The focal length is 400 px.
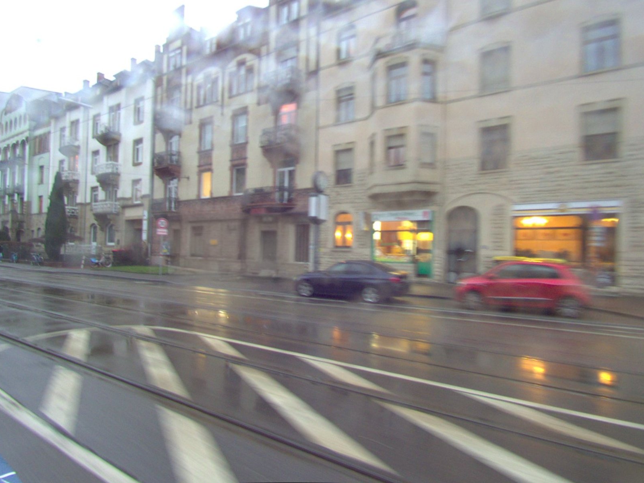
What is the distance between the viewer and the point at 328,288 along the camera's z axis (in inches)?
593

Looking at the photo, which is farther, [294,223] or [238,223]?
[238,223]

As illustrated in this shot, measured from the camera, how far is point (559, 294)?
1186 centimetres

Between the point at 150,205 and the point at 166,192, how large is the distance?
7.02 ft

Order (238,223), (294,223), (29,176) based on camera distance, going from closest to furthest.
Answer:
(294,223) → (238,223) → (29,176)

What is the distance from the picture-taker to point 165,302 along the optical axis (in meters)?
11.5

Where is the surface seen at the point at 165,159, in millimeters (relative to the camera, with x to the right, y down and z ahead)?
(-12679, -6500, 31699)

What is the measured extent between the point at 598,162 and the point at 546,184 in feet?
6.03

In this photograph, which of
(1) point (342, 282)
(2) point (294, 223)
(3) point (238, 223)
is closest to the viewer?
(1) point (342, 282)

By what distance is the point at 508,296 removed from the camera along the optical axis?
12.4 m

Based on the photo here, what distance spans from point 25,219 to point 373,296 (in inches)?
1921

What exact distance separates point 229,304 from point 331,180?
13074mm

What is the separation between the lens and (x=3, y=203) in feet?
165

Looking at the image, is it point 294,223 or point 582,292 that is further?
point 294,223

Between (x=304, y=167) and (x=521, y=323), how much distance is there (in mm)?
15260

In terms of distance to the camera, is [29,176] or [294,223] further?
[29,176]

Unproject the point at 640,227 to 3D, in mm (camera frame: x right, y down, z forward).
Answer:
(11698, -506, 15705)

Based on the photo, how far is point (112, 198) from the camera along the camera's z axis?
1401 inches

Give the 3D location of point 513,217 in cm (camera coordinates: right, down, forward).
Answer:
(820, -98, 1791)

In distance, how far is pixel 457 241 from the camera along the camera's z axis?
19.4m

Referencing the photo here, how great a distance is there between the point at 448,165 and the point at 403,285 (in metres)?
8.19

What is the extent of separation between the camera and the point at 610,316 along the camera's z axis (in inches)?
481

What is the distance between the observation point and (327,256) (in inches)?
901
